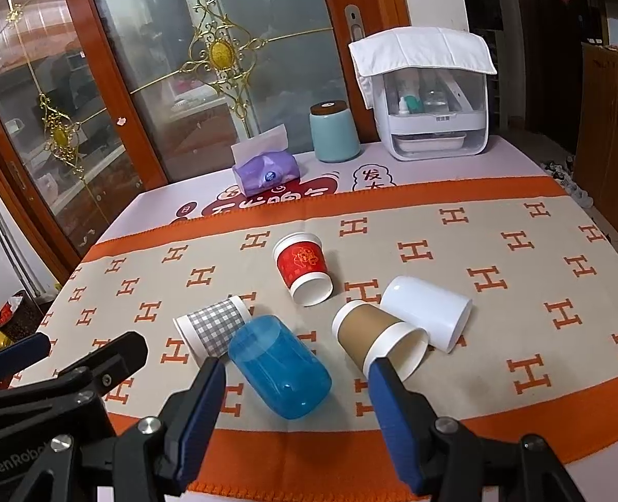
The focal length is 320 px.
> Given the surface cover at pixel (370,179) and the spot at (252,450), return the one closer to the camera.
spot at (252,450)
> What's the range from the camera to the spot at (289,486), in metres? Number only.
0.233
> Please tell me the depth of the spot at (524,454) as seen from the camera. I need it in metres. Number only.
0.059
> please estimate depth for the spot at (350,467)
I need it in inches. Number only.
9.4
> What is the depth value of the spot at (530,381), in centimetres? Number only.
25.3
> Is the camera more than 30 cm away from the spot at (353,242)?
Yes
